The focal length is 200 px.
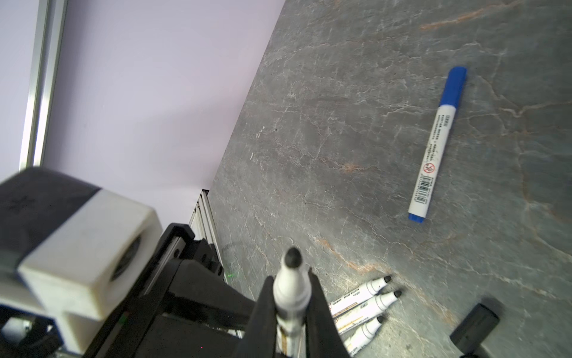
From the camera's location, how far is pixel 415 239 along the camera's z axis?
0.632ft

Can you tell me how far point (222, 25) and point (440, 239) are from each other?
589 millimetres

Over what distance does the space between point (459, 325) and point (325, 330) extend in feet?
0.547

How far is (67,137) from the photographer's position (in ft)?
1.524

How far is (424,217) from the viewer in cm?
18.3

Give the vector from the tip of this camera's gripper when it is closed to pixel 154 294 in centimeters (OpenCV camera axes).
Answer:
(-7.9, 1.7, 2.4)

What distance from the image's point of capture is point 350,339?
209 mm

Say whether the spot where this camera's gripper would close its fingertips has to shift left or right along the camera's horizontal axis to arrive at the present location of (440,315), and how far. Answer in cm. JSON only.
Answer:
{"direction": "right", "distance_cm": 12.8}

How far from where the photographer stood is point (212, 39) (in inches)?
19.64

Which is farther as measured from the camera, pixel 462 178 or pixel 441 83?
pixel 441 83

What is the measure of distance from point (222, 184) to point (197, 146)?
0.447 ft

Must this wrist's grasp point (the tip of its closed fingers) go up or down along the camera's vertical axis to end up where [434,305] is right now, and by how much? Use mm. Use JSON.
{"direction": "down", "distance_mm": 57}

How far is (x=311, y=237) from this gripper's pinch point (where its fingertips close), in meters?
0.200

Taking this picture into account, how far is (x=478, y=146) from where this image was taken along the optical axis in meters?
0.171

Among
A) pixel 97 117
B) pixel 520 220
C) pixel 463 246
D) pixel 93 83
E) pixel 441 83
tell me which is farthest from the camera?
pixel 97 117

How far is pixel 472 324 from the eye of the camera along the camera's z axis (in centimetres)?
14.8

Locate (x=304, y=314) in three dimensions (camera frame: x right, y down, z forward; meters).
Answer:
(0.005, 0.045, 0.068)

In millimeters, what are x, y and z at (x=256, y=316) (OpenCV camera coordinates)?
(-11, 46, 68)

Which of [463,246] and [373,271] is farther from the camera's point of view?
[373,271]

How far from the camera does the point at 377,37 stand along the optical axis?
0.887 ft

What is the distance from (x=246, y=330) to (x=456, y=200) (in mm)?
195

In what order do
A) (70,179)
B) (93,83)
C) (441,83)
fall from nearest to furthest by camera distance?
(70,179), (441,83), (93,83)

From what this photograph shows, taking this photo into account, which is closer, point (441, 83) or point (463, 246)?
point (463, 246)

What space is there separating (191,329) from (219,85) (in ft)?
1.816

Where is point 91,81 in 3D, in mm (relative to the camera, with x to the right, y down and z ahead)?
(-435, -186, 440)

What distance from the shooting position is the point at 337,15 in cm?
34.1

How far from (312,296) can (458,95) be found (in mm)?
211
